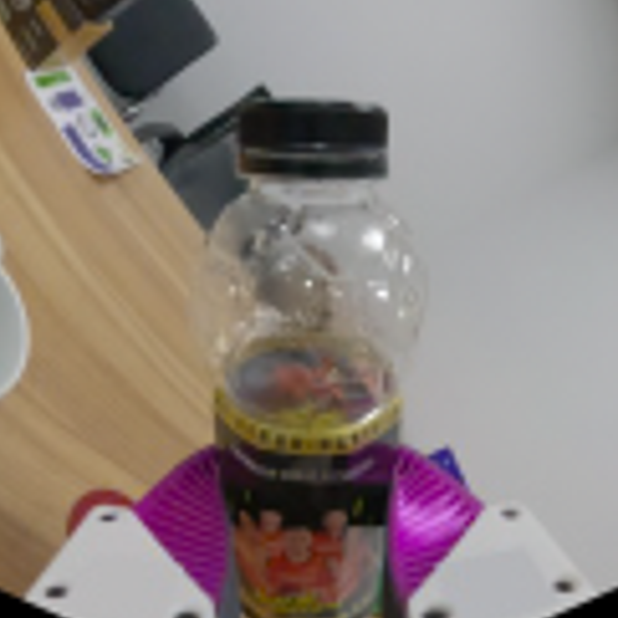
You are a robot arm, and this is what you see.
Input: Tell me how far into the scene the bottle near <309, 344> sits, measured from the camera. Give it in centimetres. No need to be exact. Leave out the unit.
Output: 9
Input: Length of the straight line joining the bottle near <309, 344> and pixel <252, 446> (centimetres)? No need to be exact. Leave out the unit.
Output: 3
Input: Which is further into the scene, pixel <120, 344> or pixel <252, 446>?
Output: pixel <120, 344>
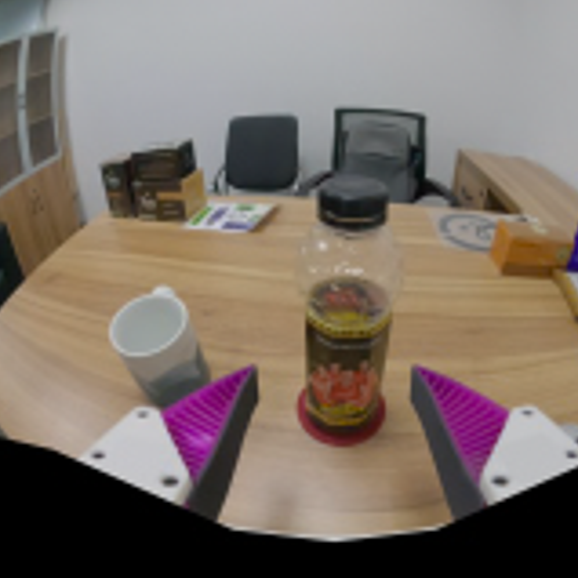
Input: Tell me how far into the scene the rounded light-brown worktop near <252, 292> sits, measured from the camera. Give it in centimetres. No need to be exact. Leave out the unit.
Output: 47
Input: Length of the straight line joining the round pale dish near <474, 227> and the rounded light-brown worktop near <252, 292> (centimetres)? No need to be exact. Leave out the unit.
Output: 49
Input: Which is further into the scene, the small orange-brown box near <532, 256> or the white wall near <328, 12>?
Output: white wall
